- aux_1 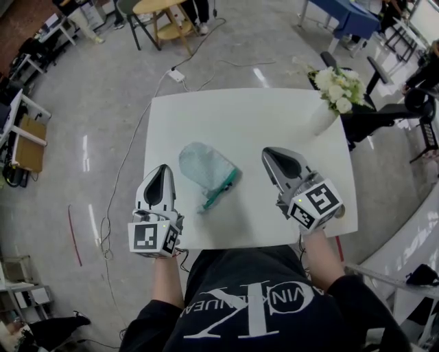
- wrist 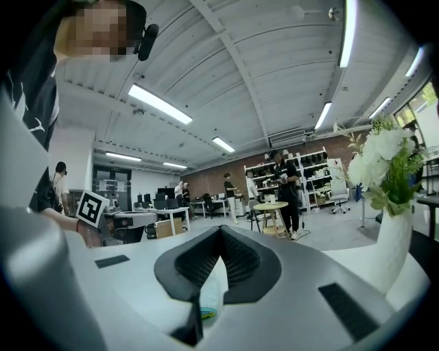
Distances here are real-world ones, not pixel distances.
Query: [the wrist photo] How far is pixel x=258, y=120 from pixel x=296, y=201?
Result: 7.6 ft
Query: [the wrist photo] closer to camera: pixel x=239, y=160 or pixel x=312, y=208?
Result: pixel x=312, y=208
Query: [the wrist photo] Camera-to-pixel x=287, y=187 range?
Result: 5.5 ft
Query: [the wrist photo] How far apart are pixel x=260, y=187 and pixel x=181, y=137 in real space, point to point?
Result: 10.8 ft
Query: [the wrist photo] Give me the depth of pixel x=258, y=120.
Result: 8.8 ft
